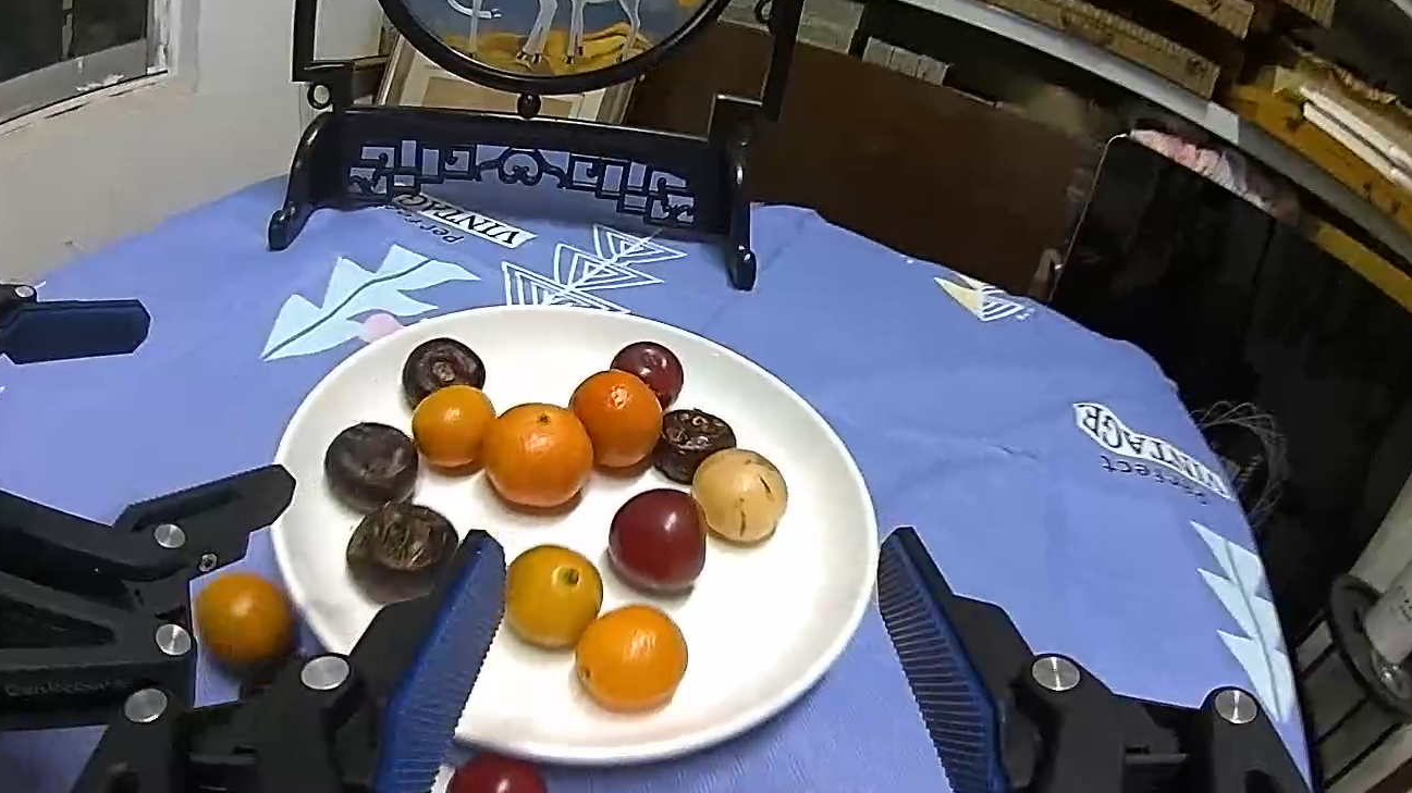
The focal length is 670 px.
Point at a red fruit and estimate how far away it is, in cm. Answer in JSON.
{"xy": [657, 542], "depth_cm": 24.4}
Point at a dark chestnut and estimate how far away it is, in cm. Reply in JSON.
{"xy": [372, 459], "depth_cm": 25.2}
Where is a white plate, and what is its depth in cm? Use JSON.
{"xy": [772, 611], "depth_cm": 25.8}
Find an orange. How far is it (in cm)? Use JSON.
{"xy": [633, 655], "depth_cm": 20.1}
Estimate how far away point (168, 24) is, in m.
0.90
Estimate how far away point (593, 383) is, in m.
0.30
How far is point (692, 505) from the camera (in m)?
0.26
